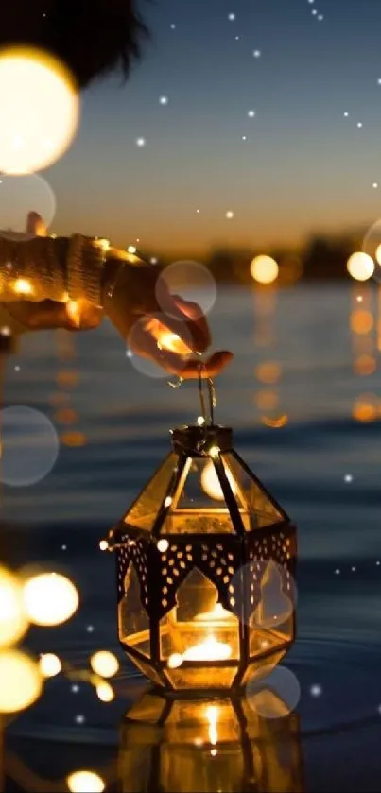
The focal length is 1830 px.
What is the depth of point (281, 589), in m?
1.537
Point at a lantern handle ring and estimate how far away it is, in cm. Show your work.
Pixel: (210, 396)
Edge pixels: (201, 361), (210, 425)
Apparent size = √((210 − 201)² + (425 − 361)²) = 65 px
Physical size ≈ 5.7 cm
Distance from the camera = focal length × physical size ÷ apparent size = 1830 × 5.7 ÷ 65 = 160.5 cm
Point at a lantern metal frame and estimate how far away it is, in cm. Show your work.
Pixel: (204, 559)
Edge pixels: (201, 689), (210, 391)
Apparent size = √((210 − 201)² + (689 − 391)²) = 298 px
Physical size ≈ 24.6 cm
Distance from the camera = focal length × physical size ÷ apparent size = 1830 × 24.6 ÷ 298 = 151.1 cm
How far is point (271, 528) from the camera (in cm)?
152.6
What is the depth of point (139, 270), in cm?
153.2
